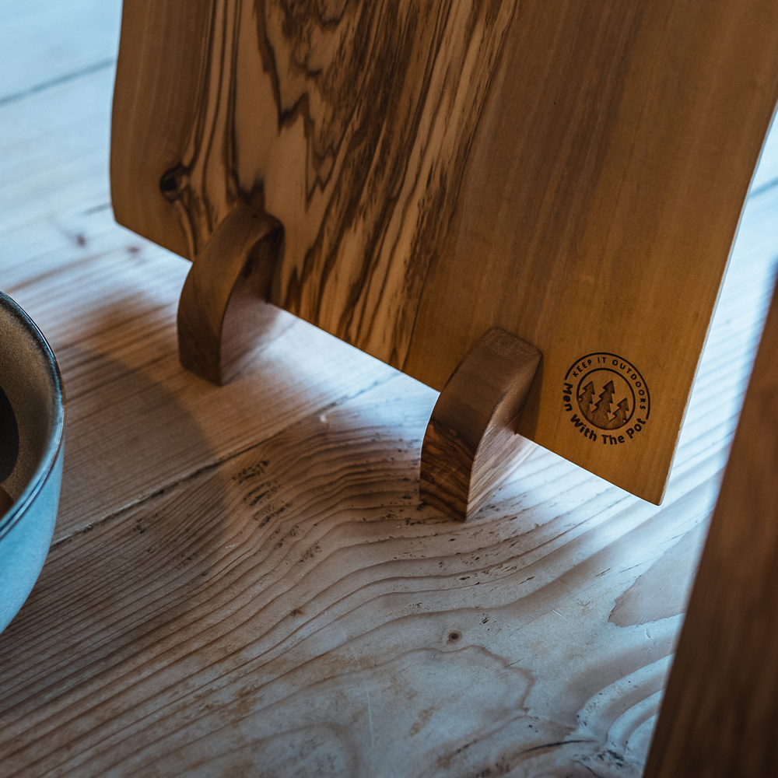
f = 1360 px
To grasp the engraved circular logo, what opening width is needed?
(A) 7.5 centimeters
(B) 4.3 centimeters
(B)
What's the physical length of the pine tree engraving located at (603, 407)?
2.1 centimeters
What distance separates the wooden stand located at (478, 425) from the camera?
(A) 60.0 centimeters
(B) 93.4 centimeters
(A)
Distance of the pine tree engraving located at (603, 407) from the lens?
(A) 60.7 centimeters
(B) 28.4 centimeters
(A)
Please compute the straight-line distance between the pine tree engraving located at (603, 407) and the wooden stand located at (478, 425).
(A) 5.7 centimeters
(B) 2.6 centimeters
(A)
